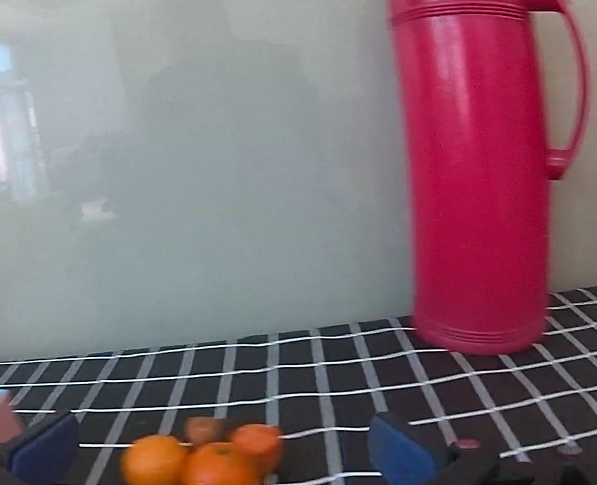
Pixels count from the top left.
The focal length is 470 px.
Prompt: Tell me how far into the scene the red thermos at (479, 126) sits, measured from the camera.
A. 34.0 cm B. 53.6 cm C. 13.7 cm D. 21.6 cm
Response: A. 34.0 cm

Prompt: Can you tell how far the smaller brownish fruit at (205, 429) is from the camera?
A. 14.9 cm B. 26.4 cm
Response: B. 26.4 cm

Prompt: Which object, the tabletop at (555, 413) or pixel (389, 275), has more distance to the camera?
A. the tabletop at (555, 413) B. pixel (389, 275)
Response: B. pixel (389, 275)

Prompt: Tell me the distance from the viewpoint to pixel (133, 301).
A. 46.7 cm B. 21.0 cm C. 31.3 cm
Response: A. 46.7 cm

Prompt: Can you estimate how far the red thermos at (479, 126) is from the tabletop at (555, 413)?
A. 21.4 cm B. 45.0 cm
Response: A. 21.4 cm

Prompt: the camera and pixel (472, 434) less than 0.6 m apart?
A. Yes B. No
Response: A. Yes

